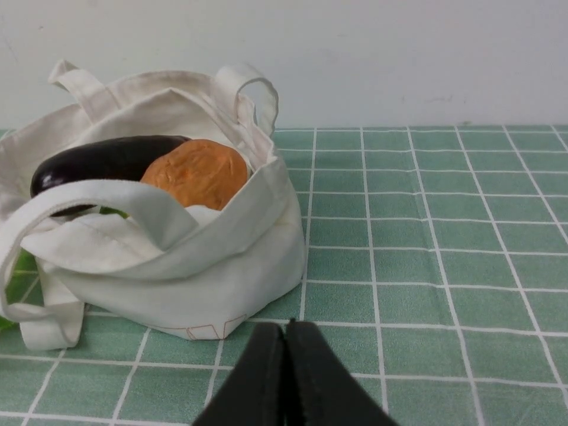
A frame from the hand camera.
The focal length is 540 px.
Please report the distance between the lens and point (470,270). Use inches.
15.4 inches
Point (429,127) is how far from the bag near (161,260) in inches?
15.4 inches
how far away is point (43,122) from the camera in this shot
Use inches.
16.1 inches
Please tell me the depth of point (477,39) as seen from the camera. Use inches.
20.8 inches
